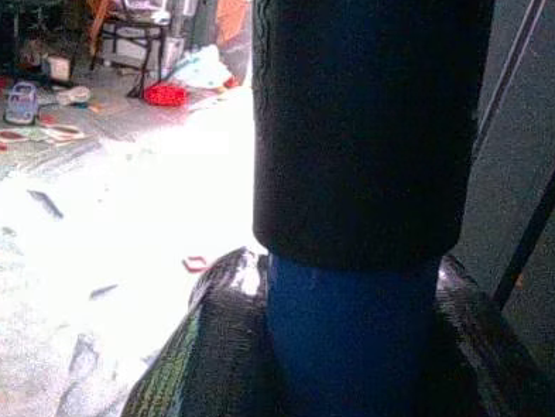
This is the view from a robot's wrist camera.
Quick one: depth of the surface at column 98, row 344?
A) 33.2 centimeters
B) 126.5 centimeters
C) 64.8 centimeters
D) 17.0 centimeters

B)

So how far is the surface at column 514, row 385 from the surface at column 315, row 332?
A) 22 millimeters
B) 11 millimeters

A)

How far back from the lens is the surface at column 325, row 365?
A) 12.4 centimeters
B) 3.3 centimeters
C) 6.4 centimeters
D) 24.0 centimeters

C)

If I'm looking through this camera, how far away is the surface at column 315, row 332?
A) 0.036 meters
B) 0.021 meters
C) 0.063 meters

C)

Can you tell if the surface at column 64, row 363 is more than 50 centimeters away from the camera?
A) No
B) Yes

B)

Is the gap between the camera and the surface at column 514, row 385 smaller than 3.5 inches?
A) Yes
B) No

A)

